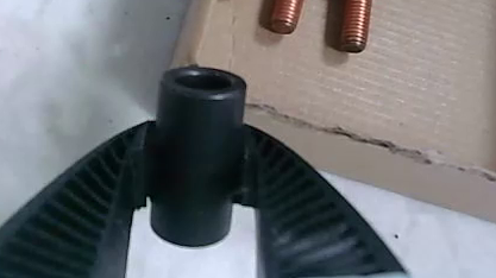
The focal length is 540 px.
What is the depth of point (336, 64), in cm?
19.5
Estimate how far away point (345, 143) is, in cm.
14.5
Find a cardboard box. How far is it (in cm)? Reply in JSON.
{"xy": [489, 37], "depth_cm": 21.6}
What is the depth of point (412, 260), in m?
0.177
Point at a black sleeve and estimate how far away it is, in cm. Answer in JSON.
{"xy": [200, 119], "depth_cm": 11.5}
